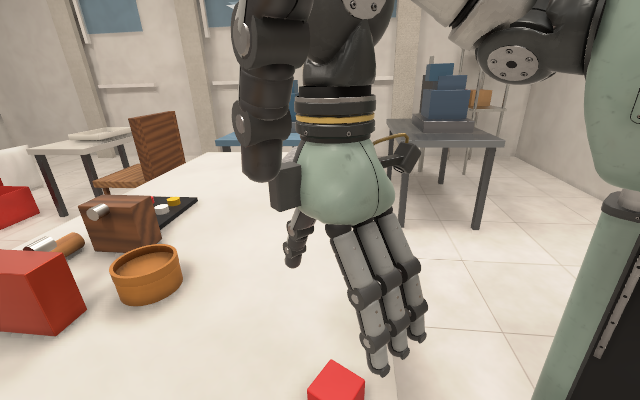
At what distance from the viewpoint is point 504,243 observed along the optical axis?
2.121 m

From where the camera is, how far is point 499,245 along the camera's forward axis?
82.61 inches

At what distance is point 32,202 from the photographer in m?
2.793

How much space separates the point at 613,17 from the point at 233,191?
98.3 centimetres

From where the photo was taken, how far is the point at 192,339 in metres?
0.452

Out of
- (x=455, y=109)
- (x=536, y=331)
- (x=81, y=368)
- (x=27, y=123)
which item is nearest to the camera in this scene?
(x=81, y=368)

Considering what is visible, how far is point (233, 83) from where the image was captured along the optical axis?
14.133 ft

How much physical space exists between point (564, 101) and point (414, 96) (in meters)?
1.698

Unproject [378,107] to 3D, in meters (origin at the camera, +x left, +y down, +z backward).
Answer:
(-0.859, -1.358, -4.274)

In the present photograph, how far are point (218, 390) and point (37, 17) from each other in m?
6.469

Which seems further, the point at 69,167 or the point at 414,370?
the point at 69,167

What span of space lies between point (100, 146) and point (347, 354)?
9.930 feet

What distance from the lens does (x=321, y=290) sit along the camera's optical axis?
21.56 inches

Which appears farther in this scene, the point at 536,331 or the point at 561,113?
the point at 561,113

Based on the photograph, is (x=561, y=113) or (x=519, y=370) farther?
(x=561, y=113)

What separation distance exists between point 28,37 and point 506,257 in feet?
22.773

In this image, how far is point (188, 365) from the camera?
1.347 ft

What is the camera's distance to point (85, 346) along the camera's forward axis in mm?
445

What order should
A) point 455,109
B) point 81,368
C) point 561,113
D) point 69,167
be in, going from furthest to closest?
point 69,167 → point 561,113 → point 455,109 → point 81,368

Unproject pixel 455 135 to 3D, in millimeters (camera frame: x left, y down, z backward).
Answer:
(-1025, -488, -2202)

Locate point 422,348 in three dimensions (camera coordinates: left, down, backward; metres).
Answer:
(-0.467, 0.676, -1.326)

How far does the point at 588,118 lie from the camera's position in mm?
346

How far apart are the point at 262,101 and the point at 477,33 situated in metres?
0.408
